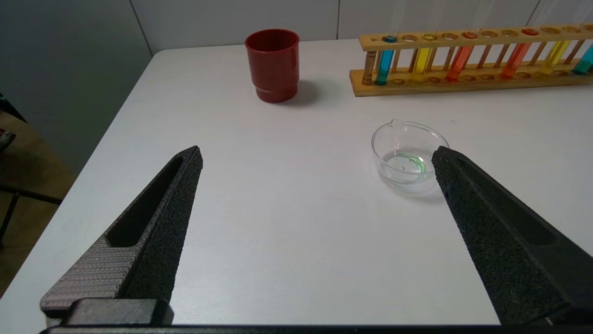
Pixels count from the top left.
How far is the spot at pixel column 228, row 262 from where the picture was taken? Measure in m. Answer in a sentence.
The z-distance from the camera to the spot at pixel column 228, row 262 is 0.302m.
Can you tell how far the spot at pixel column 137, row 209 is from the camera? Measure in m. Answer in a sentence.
Seen from the camera, the spot at pixel column 137, row 209 lies at a depth of 0.087m.
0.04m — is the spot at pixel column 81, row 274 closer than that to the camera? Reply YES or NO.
NO
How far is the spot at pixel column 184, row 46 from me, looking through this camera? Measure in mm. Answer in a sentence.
From the lens, the spot at pixel column 184, row 46 is about 643mm away.
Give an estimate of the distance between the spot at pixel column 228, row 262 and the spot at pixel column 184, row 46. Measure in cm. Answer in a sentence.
The spot at pixel column 228, row 262 and the spot at pixel column 184, row 46 sit about 51.9cm from each other.
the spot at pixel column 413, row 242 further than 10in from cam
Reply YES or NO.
YES
